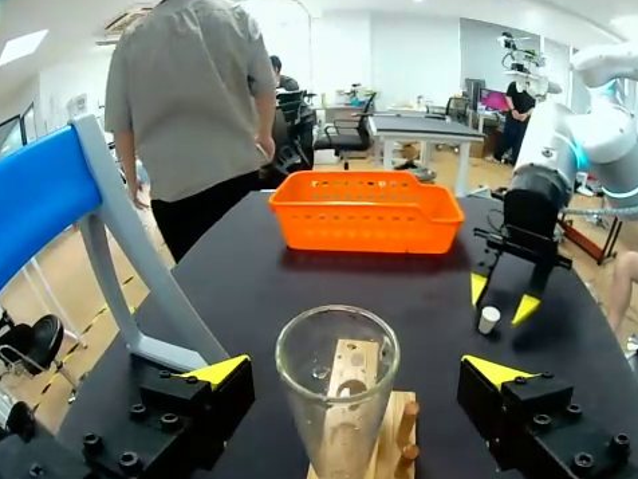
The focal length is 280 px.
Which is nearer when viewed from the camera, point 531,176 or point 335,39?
point 531,176

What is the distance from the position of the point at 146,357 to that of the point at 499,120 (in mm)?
5132

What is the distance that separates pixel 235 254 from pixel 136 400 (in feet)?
0.947

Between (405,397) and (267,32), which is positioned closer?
(405,397)

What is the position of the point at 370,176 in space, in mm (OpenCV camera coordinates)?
(93, -117, 509)

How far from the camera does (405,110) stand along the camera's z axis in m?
3.123

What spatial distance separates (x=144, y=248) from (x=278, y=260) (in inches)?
10.34

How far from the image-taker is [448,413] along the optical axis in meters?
0.204

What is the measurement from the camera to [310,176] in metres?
0.528

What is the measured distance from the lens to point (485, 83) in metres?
3.938

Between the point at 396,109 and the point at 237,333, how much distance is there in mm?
3538

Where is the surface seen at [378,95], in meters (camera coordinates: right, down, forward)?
(0.965, -2.516, 4.434)

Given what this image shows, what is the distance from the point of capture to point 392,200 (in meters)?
0.517

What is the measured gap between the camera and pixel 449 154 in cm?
389.0

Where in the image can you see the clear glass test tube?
(337, 423)

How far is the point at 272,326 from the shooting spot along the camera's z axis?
1.069 ft

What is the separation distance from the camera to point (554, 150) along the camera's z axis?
270mm

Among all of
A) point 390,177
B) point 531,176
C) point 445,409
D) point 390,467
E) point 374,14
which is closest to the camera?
point 390,467
